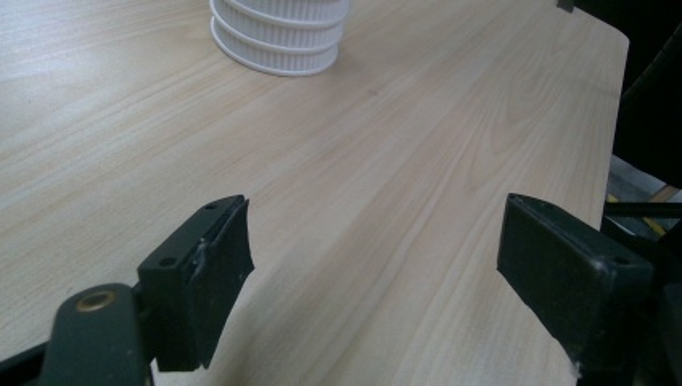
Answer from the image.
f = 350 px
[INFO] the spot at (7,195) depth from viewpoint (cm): 12.2
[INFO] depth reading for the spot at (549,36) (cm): 35.3
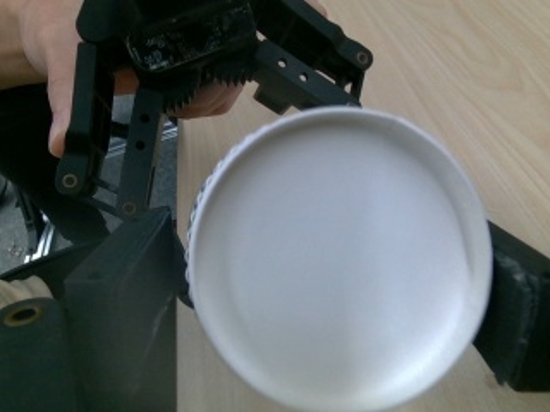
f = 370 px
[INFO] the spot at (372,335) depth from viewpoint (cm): 6.8
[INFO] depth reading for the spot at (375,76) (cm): 30.1
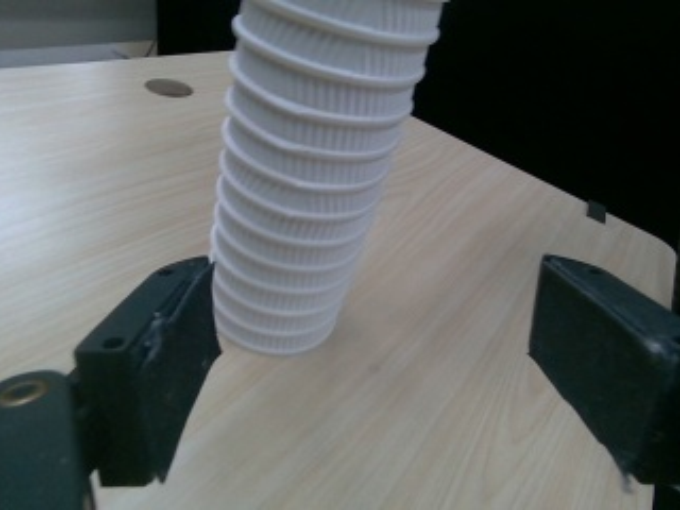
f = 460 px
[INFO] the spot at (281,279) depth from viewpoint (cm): 21.8
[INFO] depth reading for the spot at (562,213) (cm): 48.6
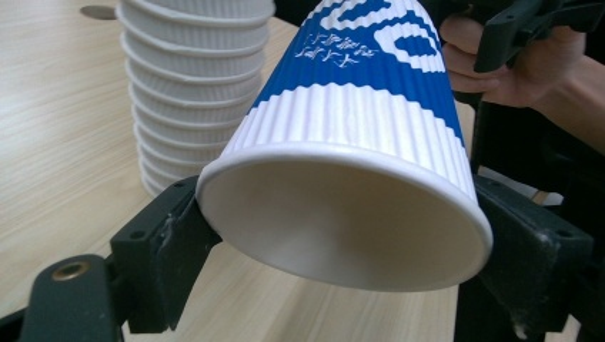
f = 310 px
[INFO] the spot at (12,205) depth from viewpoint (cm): 19.5
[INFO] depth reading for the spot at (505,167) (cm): 124.6
